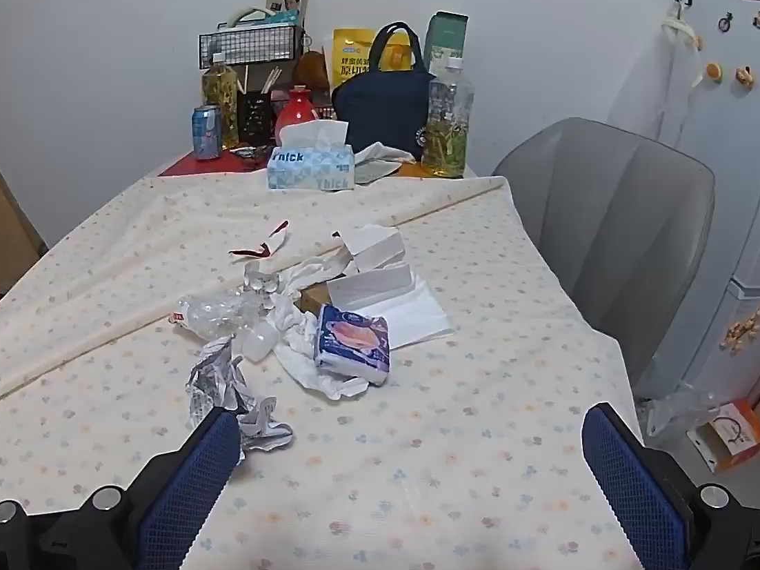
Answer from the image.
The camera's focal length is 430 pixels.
A grasp on the tissue pack @ x=352, y=344 requires a jaw opening of about 5.6 centimetres.
Measured in 3D, the distance from the tissue pack @ x=352, y=344 to the bench @ x=423, y=553 is 15.8 centimetres.
Looking through the camera, the tissue box @ x=311, y=163 is about 62.0 centimetres away.
Between the crumpled foil wrapper @ x=223, y=394 and the tissue box @ x=311, y=163, the distance is 47.1 centimetres.
